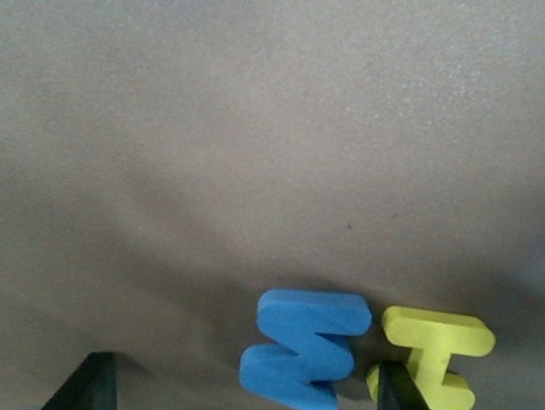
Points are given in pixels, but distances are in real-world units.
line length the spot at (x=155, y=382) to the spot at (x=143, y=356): 0.4 in
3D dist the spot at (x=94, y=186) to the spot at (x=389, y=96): 3.2 in
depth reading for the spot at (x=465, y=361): 6.0 in
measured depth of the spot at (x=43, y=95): 4.9 in
